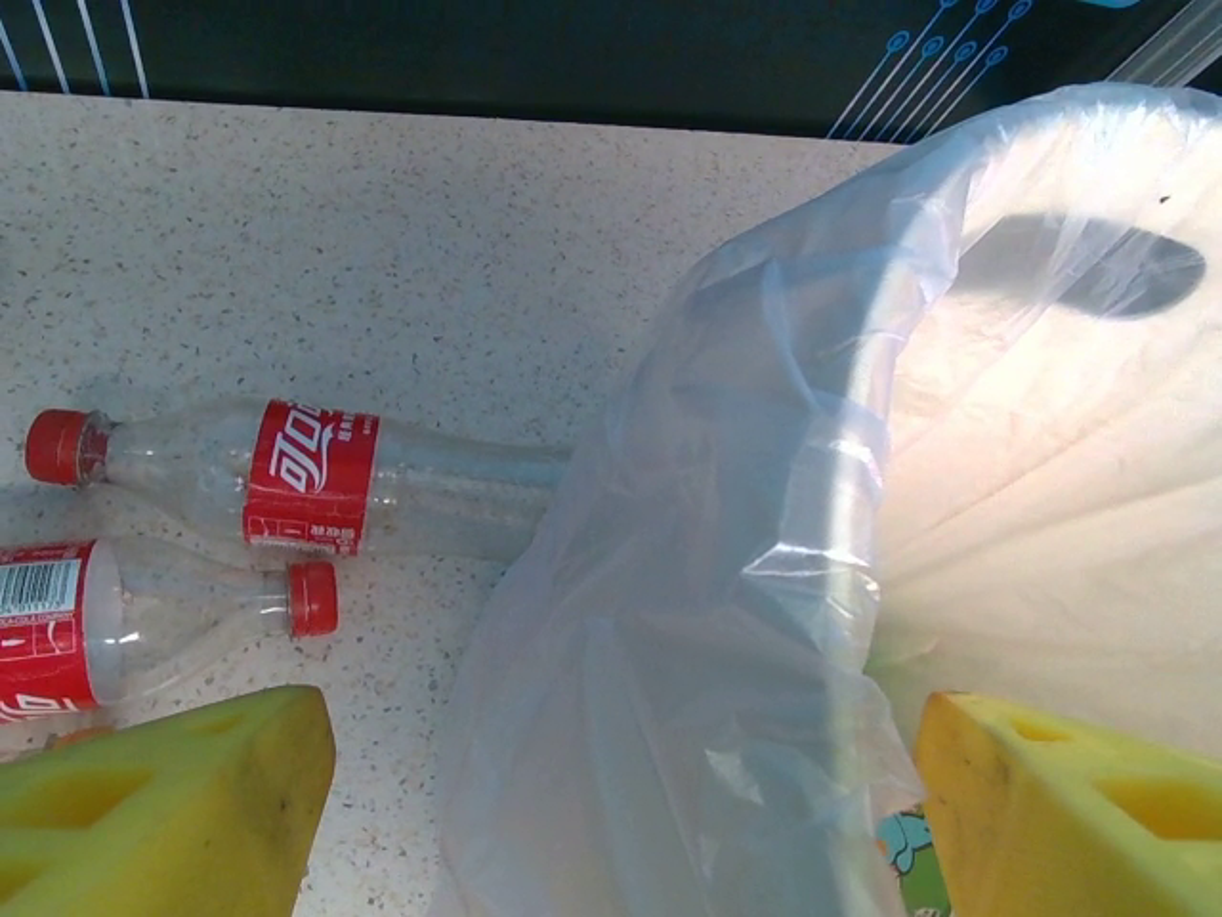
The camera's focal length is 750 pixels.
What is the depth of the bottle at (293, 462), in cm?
30.8
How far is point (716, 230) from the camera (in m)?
0.523
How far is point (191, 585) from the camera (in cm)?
31.5
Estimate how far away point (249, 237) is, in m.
0.395
